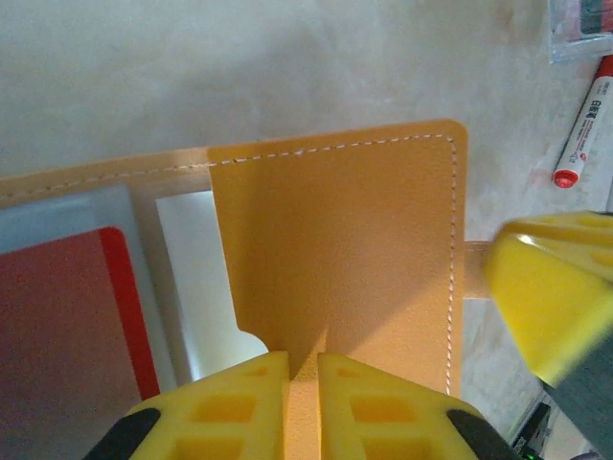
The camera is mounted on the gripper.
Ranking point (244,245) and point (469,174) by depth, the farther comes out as point (469,174).
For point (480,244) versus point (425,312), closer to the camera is point (425,312).
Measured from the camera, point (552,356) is 9.5 centimeters away.
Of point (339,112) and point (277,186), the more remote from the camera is point (339,112).
